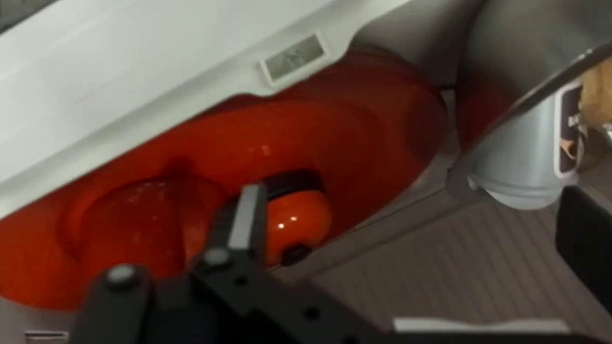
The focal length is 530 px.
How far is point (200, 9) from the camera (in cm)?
17.4
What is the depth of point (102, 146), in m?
0.180
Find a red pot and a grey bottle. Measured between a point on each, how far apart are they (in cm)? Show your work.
Red pot: pixel (373, 116), depth ≈ 27.2 cm
Grey bottle: pixel (521, 153), depth ≈ 21.2 cm
Gap across the image ≈ 5.5 cm
Depth gap = 27.2 − 21.2 = 6.0 cm
Total distance = √(gap across the image² + depth gap²) = √(5.5² + 6.0²) = 8.1 cm
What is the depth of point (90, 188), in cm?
26.4
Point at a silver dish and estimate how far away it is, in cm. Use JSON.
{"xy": [540, 16], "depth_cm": 20.0}
